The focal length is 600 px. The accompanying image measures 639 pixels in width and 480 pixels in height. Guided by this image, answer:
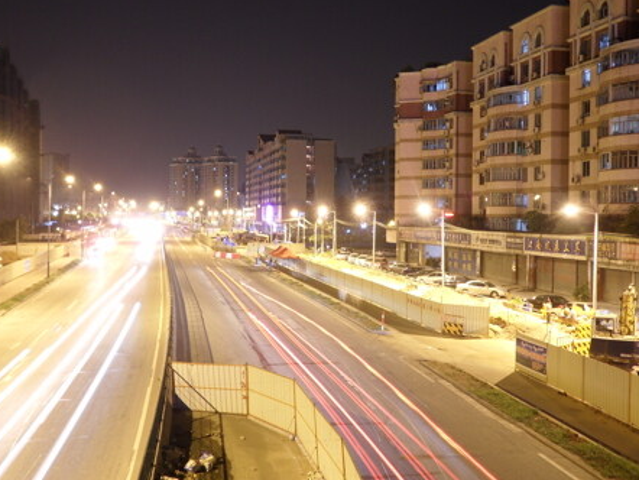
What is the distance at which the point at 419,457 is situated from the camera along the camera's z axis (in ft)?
51.8

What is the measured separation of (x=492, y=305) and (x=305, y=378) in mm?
17975

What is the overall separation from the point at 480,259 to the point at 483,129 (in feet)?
49.2

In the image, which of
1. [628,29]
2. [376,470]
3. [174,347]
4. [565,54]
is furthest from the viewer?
[565,54]

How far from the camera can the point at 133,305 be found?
125 ft

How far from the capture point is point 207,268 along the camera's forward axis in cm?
6312

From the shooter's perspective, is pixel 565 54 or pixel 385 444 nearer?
pixel 385 444

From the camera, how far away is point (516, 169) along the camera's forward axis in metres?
56.9

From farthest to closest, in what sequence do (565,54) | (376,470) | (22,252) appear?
(22,252) > (565,54) > (376,470)

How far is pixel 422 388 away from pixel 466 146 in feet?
167

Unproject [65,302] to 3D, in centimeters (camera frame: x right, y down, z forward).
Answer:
(-1684, 417, 3911)

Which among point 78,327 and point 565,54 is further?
point 565,54

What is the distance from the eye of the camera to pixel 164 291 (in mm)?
44075

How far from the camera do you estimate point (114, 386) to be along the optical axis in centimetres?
2102

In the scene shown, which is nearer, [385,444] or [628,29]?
[385,444]

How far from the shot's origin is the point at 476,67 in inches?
2548

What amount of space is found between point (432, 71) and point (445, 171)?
1235cm

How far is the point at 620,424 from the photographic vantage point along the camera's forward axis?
718 inches

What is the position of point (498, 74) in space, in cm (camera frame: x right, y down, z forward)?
(1810, -1683, 6051)

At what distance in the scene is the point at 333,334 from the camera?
30.7m

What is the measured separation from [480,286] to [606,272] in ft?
28.7

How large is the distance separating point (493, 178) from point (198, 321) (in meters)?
36.0

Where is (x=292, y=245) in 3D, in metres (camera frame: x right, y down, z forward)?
(-3.43, 0.62, 75.76)
